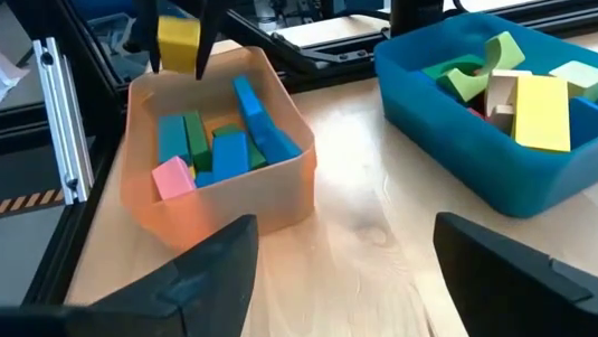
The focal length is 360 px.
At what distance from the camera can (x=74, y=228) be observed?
300 mm

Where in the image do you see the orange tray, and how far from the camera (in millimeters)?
(216,214), 238 millimeters

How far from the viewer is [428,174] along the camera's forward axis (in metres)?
0.29

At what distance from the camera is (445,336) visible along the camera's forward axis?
0.20 metres

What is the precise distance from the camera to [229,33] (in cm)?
36.6

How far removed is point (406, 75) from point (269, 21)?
2.25 m

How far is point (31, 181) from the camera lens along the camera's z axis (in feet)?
1.18

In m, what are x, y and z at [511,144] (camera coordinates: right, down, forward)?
(0.126, -0.014, 0.211)

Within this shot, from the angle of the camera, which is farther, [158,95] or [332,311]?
[158,95]

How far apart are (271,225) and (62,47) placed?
0.862ft

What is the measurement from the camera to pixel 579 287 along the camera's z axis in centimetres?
6.2

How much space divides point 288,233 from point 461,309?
18.6cm

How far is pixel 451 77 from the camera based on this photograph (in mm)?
306

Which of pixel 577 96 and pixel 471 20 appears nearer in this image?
pixel 577 96

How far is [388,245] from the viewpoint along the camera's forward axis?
24.9cm

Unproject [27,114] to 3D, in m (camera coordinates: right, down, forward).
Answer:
(-0.307, -0.061, 0.418)

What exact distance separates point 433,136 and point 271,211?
144mm

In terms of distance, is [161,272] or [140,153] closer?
[161,272]
